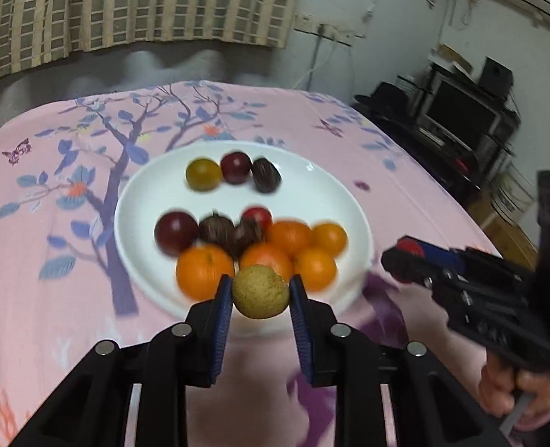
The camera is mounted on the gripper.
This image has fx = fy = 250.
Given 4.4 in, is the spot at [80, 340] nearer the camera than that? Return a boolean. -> False
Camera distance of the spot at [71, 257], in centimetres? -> Around 18.3 cm
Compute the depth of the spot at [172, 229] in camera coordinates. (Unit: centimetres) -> Around 19.4 cm
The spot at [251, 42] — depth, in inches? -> Around 29.4 in
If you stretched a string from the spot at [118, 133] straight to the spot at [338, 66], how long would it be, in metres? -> Around 1.136 m
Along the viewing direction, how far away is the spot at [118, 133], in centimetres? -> Around 32.6 cm
